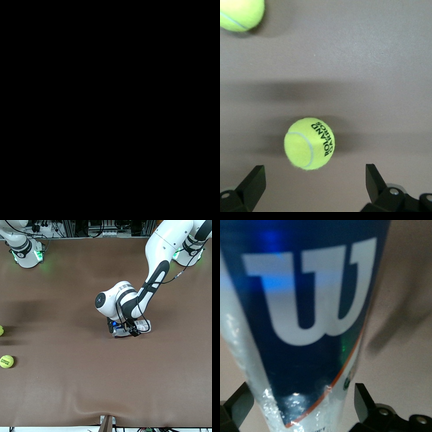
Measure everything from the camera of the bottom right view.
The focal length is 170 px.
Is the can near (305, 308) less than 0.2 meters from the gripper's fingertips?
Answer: yes
